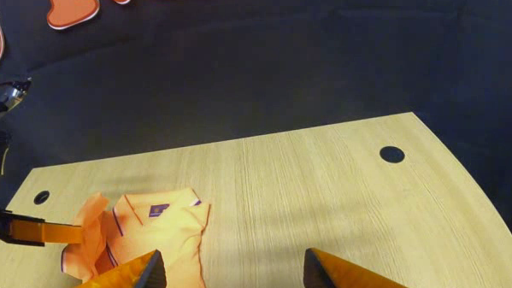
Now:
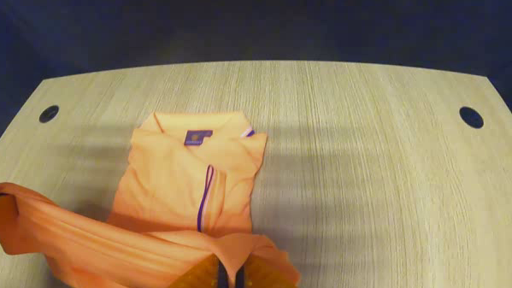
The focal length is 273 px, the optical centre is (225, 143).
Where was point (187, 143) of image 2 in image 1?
[151, 215]
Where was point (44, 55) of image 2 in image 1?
[31, 148]
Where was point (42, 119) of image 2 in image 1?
[36, 201]
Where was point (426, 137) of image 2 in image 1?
[347, 181]
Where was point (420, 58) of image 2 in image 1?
[339, 114]
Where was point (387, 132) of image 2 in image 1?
[309, 184]
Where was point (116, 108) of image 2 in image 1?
[95, 192]
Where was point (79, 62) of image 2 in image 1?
[61, 154]
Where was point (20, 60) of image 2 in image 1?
[12, 150]
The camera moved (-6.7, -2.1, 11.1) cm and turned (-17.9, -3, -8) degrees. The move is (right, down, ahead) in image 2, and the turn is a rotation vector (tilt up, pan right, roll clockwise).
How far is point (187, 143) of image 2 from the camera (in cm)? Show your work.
In image 1: (151, 215)
Lens distortion: too large to triangulate
Depth: about 40.0 cm
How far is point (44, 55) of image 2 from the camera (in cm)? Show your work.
In image 1: (31, 148)
Lens distortion: too large to triangulate
Depth: about 51.2 cm
